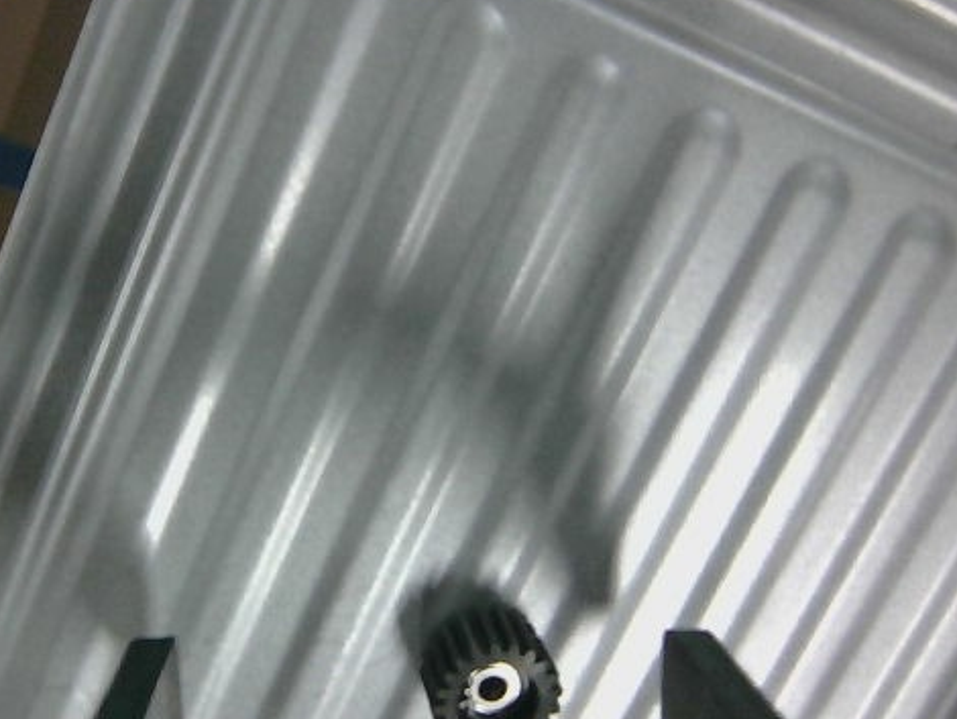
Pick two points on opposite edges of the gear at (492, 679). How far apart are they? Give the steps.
True size ≈ 2.0 cm
Edges: (432, 709), (547, 652)
Size in the image = √((547 - 432)² + (709 - 652)²) = 128 px
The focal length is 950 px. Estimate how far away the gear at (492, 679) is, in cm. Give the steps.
Distance from the camera = focal length · true size / size in the image = 950 · 2.0 / 128 = 14.8 cm
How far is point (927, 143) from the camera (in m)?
0.15
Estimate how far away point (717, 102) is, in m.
0.15
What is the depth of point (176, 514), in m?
0.15
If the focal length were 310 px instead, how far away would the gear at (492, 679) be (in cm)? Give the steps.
Distance from the camera = focal length · true size / size in the image = 310 · 2.0 / 128 = 4.8 cm
